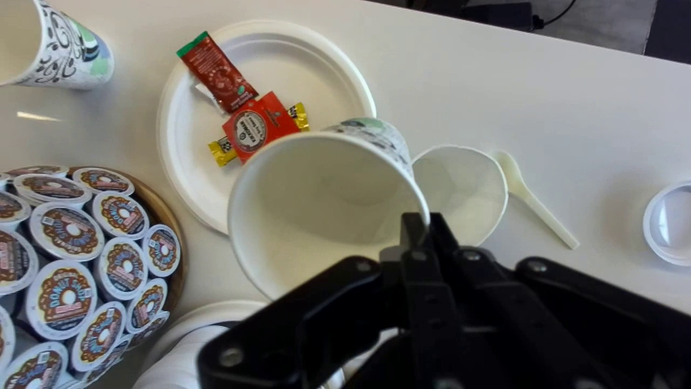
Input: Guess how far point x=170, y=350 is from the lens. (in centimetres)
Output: about 41.2 cm
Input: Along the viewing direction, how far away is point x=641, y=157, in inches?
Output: about 16.6 in
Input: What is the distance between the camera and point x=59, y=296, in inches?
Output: about 9.9 in
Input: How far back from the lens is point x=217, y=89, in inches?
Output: about 15.7 in
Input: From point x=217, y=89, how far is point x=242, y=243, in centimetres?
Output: about 25.9 cm
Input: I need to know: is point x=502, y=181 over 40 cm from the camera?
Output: no
